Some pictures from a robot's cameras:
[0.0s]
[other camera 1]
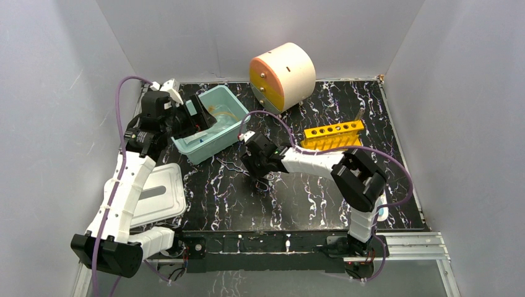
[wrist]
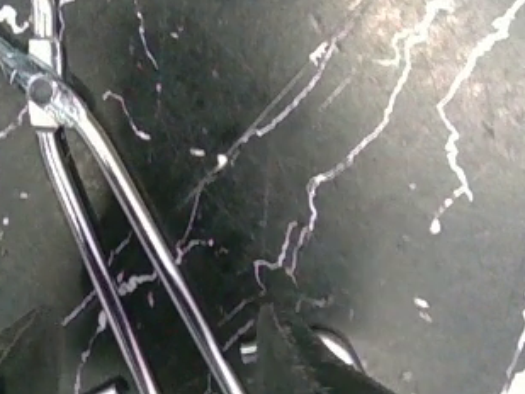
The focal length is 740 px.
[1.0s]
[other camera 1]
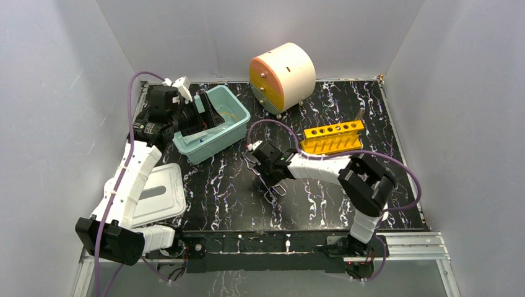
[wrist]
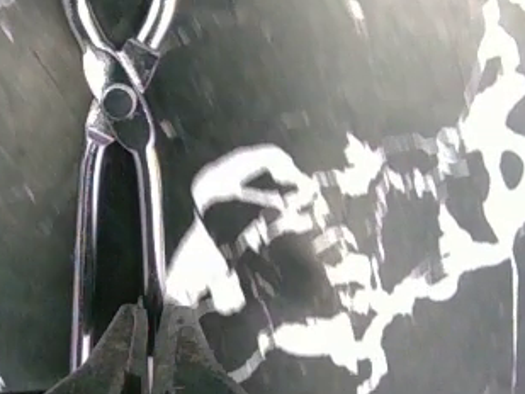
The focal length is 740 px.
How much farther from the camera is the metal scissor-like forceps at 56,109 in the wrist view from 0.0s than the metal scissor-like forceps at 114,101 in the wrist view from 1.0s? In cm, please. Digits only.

2.0

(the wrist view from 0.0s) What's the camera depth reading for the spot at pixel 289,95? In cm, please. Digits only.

15.5

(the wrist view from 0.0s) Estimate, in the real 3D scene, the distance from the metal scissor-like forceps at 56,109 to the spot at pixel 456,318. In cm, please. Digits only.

9.8

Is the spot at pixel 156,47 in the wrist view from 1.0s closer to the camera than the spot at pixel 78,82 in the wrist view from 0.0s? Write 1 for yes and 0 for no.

1

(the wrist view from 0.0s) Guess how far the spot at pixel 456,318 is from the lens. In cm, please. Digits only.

16.7

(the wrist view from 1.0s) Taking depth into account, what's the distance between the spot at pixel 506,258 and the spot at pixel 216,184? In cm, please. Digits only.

6.0

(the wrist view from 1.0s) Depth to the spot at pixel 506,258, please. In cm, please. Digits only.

15.1

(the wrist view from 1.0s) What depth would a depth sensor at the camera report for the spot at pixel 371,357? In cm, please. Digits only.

15.8

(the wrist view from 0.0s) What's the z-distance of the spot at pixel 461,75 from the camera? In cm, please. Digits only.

15.4

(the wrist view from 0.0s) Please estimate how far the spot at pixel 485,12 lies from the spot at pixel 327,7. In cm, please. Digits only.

3.1

